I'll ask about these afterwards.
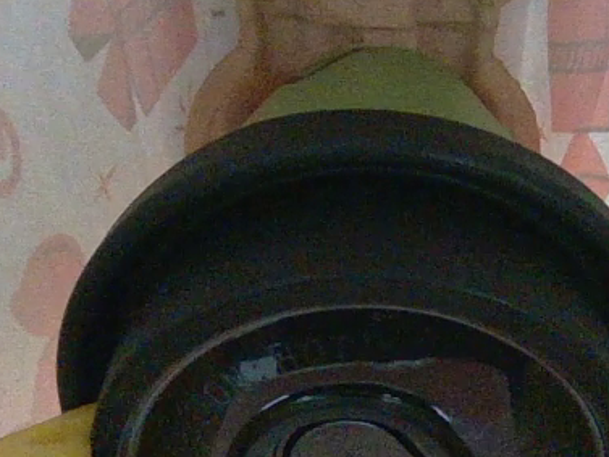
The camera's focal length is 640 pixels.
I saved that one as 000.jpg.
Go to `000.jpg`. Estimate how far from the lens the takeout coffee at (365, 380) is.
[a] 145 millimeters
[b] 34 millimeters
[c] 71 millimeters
[c] 71 millimeters
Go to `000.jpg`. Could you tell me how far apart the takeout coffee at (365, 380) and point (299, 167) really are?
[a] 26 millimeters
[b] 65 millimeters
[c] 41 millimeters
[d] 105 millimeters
[a] 26 millimeters
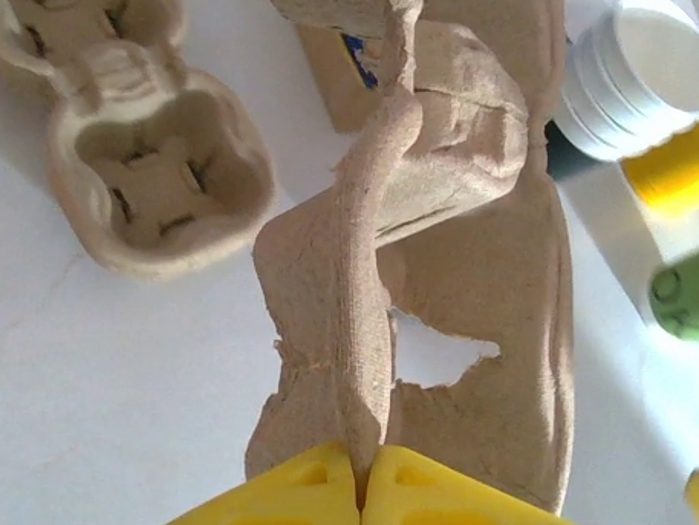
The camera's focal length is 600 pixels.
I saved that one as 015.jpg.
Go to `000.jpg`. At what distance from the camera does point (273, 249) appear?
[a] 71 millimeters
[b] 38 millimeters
[a] 71 millimeters
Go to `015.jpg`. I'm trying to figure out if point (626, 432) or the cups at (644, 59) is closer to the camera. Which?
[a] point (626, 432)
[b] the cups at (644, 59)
[b] the cups at (644, 59)
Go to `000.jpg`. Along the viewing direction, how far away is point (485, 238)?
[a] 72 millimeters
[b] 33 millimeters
[a] 72 millimeters
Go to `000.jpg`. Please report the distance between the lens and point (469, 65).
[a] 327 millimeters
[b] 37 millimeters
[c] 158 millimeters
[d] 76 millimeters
[c] 158 millimeters
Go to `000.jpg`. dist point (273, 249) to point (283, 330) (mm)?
9 millimeters
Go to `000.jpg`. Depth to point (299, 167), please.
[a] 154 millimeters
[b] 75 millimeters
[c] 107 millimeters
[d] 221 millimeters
[b] 75 millimeters
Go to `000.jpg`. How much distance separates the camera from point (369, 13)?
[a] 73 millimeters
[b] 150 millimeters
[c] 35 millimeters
[b] 150 millimeters
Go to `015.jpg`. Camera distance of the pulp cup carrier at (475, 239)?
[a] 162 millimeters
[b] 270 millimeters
[a] 162 millimeters
